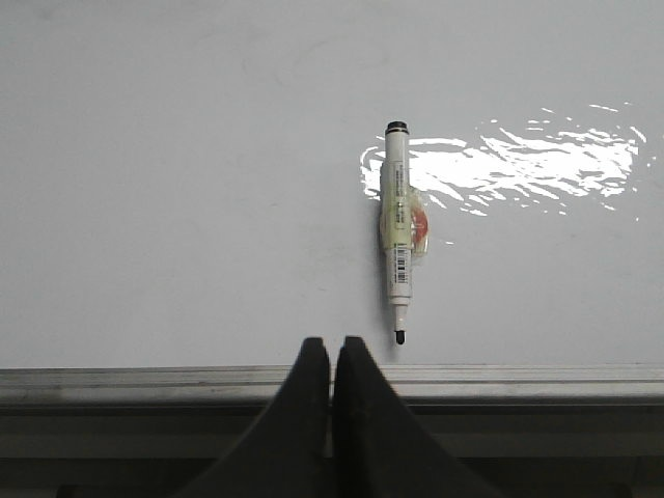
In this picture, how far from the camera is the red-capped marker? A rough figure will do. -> I can't tell, because I don't see any red-capped marker.
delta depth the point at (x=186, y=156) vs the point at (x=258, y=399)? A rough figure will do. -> The point at (x=186, y=156) is farther by 59mm.
